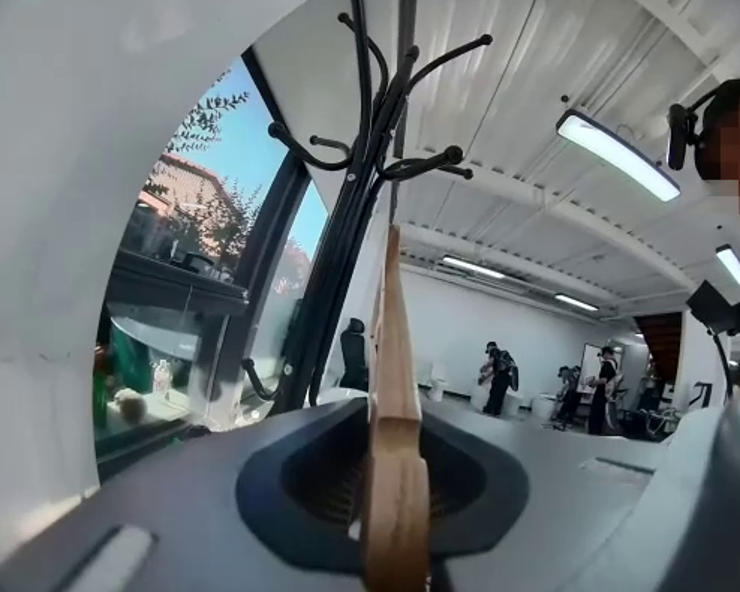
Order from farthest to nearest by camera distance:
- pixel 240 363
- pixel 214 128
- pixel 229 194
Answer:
1. pixel 240 363
2. pixel 229 194
3. pixel 214 128

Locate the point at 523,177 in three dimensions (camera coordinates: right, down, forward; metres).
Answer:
(1.460, -1.131, 1.753)

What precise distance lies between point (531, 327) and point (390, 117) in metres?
4.782

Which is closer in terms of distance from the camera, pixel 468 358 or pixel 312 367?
pixel 312 367

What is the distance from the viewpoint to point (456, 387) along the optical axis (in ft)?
13.074

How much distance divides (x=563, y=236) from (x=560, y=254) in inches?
21.46

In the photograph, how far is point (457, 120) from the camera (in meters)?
1.457

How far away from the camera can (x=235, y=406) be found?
91.6cm

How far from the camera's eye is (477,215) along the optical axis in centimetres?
262.0

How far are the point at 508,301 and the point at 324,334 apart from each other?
4596mm

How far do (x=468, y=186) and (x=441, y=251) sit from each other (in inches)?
66.71

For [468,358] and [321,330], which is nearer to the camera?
[321,330]

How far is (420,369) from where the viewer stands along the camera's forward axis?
414.5 centimetres

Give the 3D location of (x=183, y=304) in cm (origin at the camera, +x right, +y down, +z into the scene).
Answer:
(-57.3, 3.0, 58.7)

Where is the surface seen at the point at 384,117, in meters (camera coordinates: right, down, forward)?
(0.020, -0.275, 0.294)

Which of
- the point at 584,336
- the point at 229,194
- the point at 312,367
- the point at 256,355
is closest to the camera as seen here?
the point at 312,367

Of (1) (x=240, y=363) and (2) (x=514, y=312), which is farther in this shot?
(2) (x=514, y=312)

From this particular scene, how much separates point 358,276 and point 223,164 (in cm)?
204.4

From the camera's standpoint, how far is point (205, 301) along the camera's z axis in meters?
0.688

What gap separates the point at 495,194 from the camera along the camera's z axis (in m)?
1.936

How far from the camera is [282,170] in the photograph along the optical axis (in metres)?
0.944

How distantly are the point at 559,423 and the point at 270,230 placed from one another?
490.0cm

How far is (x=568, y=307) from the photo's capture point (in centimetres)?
365.9
